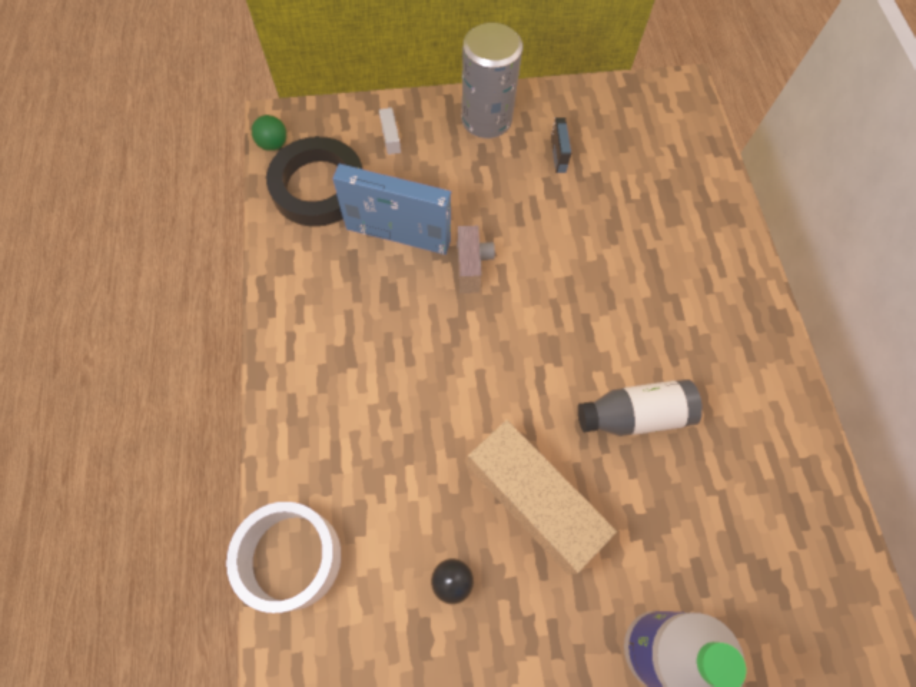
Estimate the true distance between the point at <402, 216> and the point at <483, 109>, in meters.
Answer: 0.181
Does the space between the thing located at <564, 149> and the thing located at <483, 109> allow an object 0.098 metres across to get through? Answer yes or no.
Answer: no
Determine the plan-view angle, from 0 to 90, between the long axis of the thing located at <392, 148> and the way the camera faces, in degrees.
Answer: 14
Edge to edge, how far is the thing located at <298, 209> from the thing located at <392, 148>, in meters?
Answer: 0.039
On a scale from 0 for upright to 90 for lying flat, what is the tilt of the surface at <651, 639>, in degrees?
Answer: 0
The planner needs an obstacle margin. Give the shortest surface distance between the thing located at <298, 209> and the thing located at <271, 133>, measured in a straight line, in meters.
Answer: 0.010
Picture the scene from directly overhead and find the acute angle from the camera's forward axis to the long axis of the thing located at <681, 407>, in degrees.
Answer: 79
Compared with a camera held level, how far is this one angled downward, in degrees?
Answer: 67
